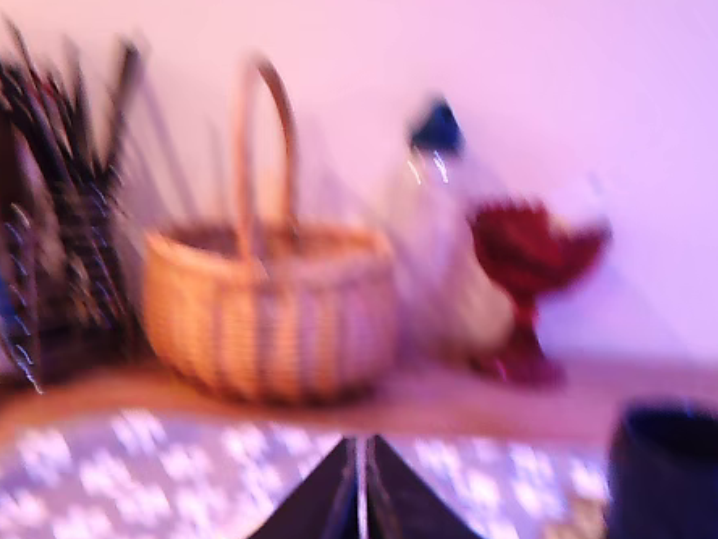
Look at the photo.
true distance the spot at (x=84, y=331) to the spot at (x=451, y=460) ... 33.4cm
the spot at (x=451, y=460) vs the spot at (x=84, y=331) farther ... The spot at (x=84, y=331)
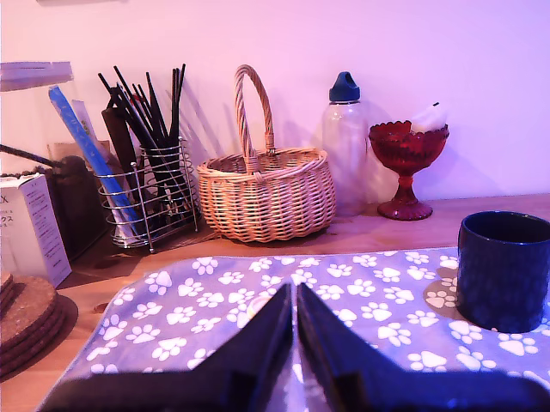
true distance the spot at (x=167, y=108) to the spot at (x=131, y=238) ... 24.9cm
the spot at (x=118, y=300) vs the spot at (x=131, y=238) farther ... The spot at (x=131, y=238)
